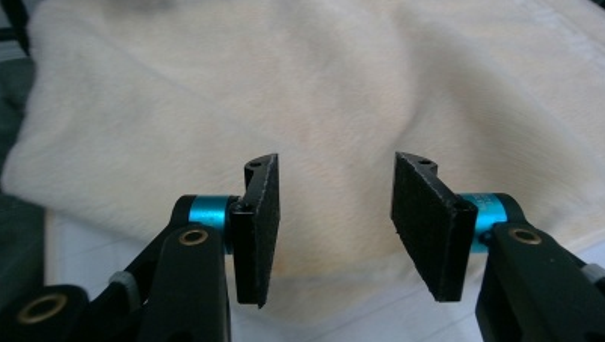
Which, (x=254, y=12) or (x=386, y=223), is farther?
(x=254, y=12)

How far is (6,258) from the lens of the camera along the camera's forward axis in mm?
223

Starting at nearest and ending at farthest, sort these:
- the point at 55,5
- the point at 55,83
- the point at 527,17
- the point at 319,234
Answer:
the point at 319,234
the point at 55,83
the point at 55,5
the point at 527,17

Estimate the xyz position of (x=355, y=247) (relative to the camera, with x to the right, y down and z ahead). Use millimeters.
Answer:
(27, 40, 171)

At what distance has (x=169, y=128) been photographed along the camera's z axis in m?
0.206

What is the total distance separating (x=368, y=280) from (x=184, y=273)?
123mm

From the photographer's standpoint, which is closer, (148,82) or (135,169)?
(135,169)

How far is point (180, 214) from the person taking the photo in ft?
0.260

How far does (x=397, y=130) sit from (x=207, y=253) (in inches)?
7.13

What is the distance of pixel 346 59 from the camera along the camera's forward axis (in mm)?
258

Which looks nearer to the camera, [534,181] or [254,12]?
[534,181]

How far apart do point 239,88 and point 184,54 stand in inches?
2.18

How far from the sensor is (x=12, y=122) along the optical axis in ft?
0.904

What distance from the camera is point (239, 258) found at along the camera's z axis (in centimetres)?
7.5

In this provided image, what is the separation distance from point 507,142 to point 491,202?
16.1cm

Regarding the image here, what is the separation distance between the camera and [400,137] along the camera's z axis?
0.705 ft

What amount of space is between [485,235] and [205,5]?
11.55 inches

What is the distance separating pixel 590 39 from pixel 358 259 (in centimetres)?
33.4

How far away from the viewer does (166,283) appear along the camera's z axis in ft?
0.183

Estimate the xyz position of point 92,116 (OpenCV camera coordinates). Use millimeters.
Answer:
(-131, -34, 203)

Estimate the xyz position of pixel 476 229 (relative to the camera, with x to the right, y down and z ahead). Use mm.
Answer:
(40, 14, 76)

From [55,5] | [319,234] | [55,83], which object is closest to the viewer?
[319,234]

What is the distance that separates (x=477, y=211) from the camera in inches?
2.85
